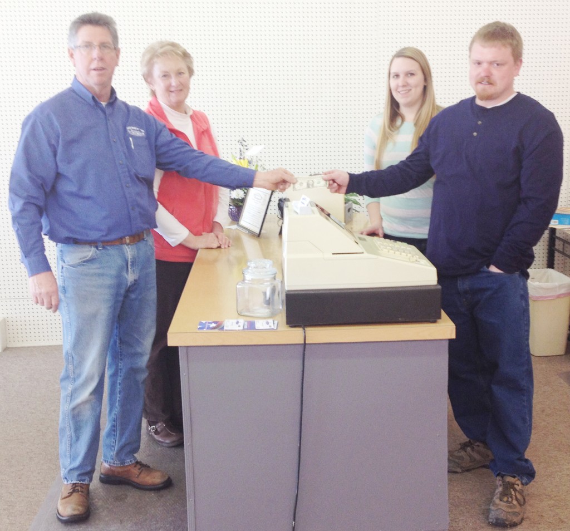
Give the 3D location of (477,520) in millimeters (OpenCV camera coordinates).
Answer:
(715, 947, 2266)

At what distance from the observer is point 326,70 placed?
4000 millimetres

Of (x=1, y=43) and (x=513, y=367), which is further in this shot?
(x=1, y=43)

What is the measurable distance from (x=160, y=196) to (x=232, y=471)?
1.25 m

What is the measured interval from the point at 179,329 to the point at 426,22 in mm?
3084

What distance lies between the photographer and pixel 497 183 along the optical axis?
81.4 inches

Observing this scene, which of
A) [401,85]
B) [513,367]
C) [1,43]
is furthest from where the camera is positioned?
[1,43]

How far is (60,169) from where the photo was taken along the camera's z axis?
2059 mm

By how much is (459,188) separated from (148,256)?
1170 mm

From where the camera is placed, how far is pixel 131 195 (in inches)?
85.2

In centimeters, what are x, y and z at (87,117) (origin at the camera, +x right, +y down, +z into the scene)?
(-68, -51, 210)

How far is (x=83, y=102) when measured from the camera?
6.93 feet

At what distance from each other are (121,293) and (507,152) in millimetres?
1439

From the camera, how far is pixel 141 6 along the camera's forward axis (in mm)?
3865

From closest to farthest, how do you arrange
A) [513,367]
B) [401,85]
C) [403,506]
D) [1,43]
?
[403,506]
[513,367]
[401,85]
[1,43]

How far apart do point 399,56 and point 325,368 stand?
5.17 ft

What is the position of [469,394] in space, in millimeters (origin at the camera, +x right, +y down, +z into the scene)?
(769, 539, 2537)

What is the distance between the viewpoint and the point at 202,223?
272 cm

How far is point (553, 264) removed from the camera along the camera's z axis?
417 cm

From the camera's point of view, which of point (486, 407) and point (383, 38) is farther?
point (383, 38)

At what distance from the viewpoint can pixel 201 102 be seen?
401cm

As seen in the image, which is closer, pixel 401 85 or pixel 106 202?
pixel 106 202

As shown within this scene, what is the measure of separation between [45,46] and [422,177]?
8.92ft
